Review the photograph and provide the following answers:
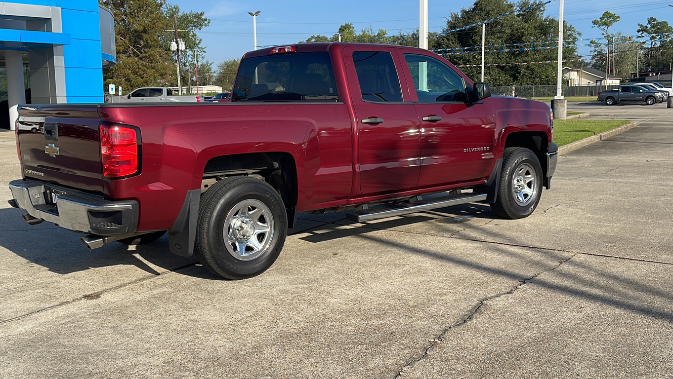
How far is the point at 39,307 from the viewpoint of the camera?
4.75 metres

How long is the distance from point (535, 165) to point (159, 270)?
4736mm

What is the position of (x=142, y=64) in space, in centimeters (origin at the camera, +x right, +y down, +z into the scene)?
(-1825, -1178, 6042)

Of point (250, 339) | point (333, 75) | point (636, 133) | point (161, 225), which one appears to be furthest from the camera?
point (636, 133)

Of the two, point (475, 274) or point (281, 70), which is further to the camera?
point (281, 70)

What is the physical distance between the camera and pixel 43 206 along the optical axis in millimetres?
5322

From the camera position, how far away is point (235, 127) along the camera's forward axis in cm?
519

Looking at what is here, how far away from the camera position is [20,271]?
572 cm

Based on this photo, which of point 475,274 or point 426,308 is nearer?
point 426,308

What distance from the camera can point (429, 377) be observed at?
359 cm

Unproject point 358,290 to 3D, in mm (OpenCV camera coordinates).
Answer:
(171, 788, 5139)

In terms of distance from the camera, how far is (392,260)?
6.02 metres

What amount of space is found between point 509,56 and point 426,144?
74.8 m

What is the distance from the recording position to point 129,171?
4.68 metres

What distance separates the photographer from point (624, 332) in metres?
4.25

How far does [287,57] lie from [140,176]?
8.14ft

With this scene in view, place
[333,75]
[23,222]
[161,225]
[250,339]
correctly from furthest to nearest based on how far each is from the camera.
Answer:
[23,222]
[333,75]
[161,225]
[250,339]

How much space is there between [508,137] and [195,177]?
456 cm

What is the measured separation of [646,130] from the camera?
2241 cm

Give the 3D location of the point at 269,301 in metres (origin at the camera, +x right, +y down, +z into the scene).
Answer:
(-0.51, 0.84, 4.90)

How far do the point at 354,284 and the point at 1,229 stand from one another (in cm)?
458

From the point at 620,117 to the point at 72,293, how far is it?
29.8 metres

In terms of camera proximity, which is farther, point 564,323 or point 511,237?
point 511,237
